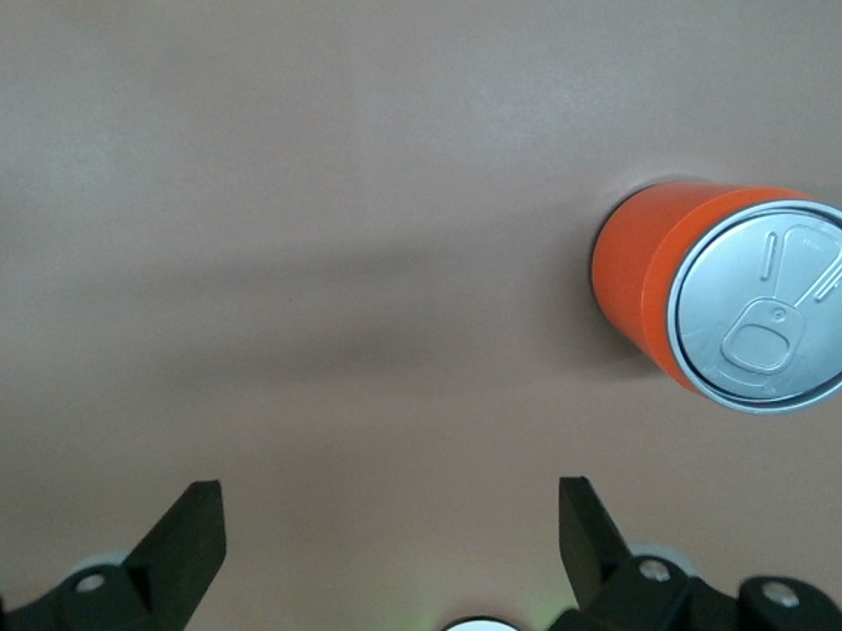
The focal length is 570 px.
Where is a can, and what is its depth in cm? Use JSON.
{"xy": [752, 291], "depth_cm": 42.4}
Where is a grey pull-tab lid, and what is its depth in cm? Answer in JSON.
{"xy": [782, 295], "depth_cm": 42.3}
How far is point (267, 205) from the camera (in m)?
0.624
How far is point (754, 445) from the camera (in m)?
0.659
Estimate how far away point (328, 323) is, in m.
0.650
